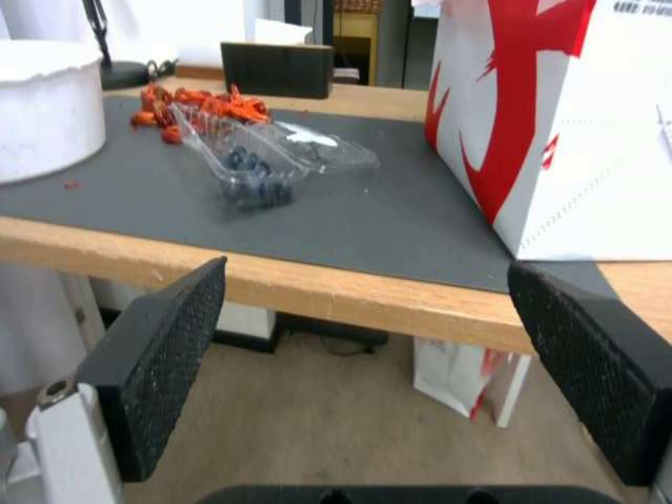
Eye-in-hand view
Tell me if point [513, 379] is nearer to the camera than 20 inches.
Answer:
no
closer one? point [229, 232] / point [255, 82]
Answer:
point [229, 232]
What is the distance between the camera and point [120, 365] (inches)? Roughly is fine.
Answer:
approx. 3 inches
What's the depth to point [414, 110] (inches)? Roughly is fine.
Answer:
approx. 27 inches
